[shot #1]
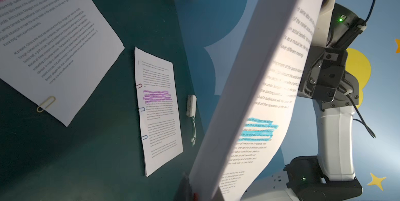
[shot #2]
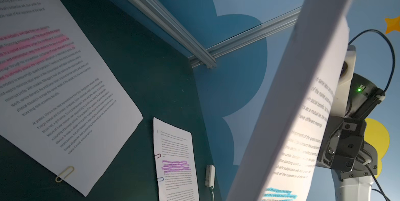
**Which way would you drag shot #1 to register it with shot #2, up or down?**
down

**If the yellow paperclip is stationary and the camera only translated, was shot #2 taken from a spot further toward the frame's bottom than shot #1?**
no

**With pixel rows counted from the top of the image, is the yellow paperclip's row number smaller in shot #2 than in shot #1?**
no

